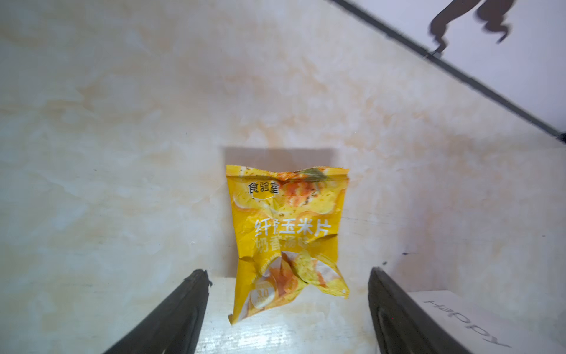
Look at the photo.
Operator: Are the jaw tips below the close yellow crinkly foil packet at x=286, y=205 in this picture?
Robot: Yes.
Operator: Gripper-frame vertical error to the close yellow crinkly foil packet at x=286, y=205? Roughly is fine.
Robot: Down by 3 centimeters.
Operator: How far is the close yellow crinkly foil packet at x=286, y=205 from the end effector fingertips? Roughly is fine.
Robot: 10 centimeters.
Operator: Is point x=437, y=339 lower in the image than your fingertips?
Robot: Yes.
